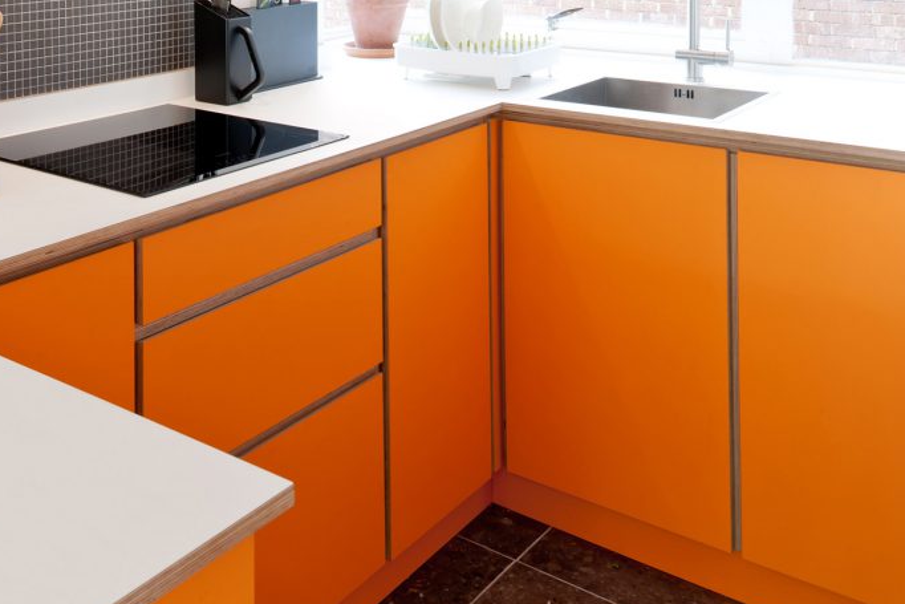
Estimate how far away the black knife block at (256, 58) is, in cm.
260.5
